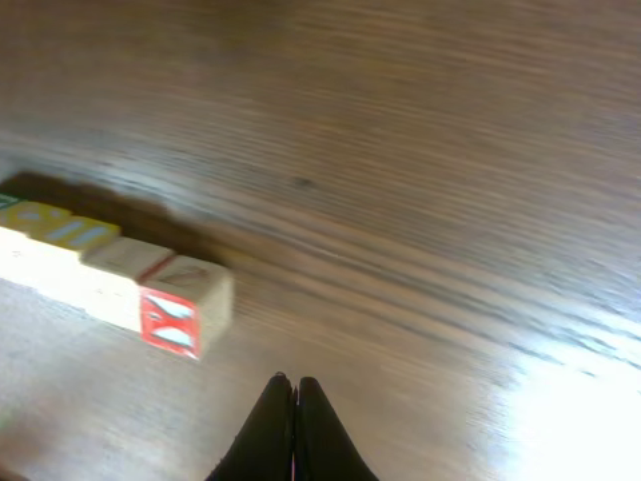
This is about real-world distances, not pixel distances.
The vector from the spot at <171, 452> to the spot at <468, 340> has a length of 20.6 centimetres.
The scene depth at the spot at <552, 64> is 13.0 centimetres.
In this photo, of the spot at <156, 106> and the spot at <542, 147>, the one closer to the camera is the spot at <542, 147>.
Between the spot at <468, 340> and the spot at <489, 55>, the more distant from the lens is the spot at <468, 340>.
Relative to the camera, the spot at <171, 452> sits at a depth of 27.1 centimetres.
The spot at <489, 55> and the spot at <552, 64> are 1.8 centimetres apart.
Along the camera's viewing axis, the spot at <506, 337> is 16.9 centimetres out.
